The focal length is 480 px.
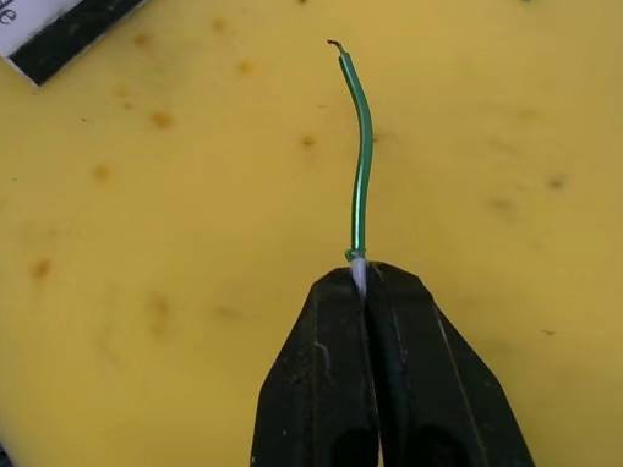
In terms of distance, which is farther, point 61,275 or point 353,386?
point 61,275

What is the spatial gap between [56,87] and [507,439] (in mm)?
155

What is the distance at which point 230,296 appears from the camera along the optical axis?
12.8cm

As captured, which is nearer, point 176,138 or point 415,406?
point 415,406

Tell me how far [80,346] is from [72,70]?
3.41 inches

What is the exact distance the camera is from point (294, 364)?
7.0cm

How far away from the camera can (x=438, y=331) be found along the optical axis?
0.241 feet

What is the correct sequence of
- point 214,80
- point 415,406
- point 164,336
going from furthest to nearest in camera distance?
point 214,80 > point 164,336 > point 415,406

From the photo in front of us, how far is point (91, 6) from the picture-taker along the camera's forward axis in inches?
5.93

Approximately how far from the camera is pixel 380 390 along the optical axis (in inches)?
2.79

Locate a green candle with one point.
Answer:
[364,159]

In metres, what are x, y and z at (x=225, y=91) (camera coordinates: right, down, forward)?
(-0.027, -0.044, 0.148)

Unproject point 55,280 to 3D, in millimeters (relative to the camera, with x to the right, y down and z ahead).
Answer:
(-70, 13, 130)

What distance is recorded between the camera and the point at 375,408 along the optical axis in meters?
0.063

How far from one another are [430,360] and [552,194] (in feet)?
0.298

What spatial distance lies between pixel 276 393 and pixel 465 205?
0.089 meters

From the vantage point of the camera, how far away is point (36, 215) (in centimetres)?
13.6

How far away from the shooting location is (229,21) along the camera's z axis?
6.14 inches
